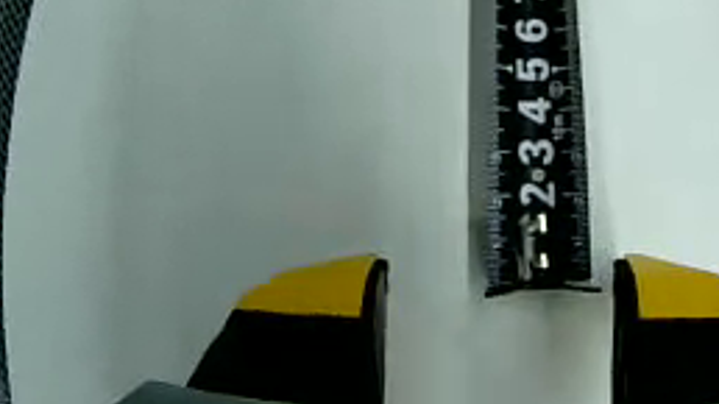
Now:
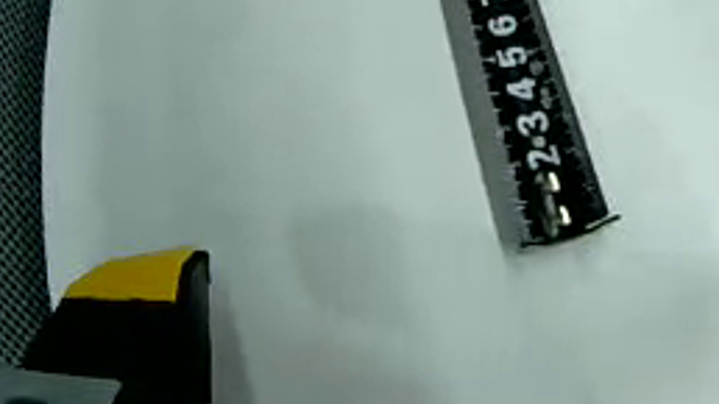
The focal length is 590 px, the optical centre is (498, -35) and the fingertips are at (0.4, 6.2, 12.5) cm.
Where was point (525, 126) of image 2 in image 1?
[526, 153]
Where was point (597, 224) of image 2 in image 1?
[576, 285]
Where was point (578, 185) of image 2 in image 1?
[567, 235]
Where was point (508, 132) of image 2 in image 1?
[506, 156]
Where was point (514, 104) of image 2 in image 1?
[521, 125]
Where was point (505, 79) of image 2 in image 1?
[519, 94]
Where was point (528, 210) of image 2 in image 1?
[505, 249]
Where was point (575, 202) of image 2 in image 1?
[559, 253]
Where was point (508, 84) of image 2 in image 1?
[520, 101]
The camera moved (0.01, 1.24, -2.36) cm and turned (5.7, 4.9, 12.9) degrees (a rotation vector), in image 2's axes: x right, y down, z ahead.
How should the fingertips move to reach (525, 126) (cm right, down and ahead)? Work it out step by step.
Match in image 1: (526, 153)
Lens distortion: small
With the camera's turn undone = (526, 153) rotated by (-5.7, -4.9, -12.9) degrees = (525, 213)
Parallax in y = 213 − 126 = 87 px
Pixels from centre = 213 − (-35) = 248 px
Depth = (focal length × move down − pixels from centre × move ahead) ÷ parallax = (590 × 1.24 − 248 × (-2.36)) ÷ 87 = (731.6 − (-585.28)) ÷ 87 = 1316.88 ÷ 87 = 15.1 cm
Right of the camera ≈ 0.7 cm
Down from the camera ≈ 4.3 cm
Offset = (right, down, depth) − fingertips = (0.7, 4.3, 15.1) − (0.4, 6.2, 12.5) = (0.3, -1.9, 2.6) cm
Between the fingers? no
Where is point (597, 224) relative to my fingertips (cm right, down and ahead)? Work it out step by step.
Match in image 1: (576, 285)
Lens distortion: too large to triangulate
Depth ≈ 14.0 cm
Right of the camera ≈ 2.5 cm
Down from the camera ≈ 6.6 cm
Offset = (right, down, depth) − fingertips = (2.5, 6.6, 14.0) − (0.4, 6.2, 12.5) = (2.1, 0.4, 1.5) cm
Between the fingers? maybe
